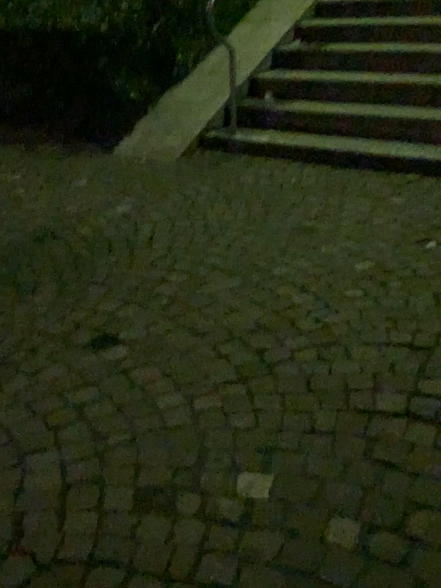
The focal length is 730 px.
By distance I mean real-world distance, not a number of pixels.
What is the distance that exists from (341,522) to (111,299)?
1.49 m

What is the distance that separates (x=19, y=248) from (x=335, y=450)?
2.19m

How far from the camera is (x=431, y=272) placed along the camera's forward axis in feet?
9.80

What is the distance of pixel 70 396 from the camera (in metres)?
2.30

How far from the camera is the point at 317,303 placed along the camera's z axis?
2798 mm

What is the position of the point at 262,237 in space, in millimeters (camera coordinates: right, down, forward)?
(199, -263, 3404)

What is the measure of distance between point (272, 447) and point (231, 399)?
28 cm

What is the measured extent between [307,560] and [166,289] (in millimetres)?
1545

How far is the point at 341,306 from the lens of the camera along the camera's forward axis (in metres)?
2.75

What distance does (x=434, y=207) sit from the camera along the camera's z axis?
3633 millimetres

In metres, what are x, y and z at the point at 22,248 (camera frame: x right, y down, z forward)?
(-0.98, -0.23, 3.59)

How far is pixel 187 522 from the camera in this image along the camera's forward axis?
1.72 m

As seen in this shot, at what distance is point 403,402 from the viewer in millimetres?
2160

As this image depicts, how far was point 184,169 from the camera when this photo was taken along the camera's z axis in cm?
471

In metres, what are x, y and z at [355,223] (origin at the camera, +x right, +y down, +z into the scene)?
(0.66, -0.34, 3.54)

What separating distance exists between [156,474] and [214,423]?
28 centimetres

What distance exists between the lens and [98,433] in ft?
6.86
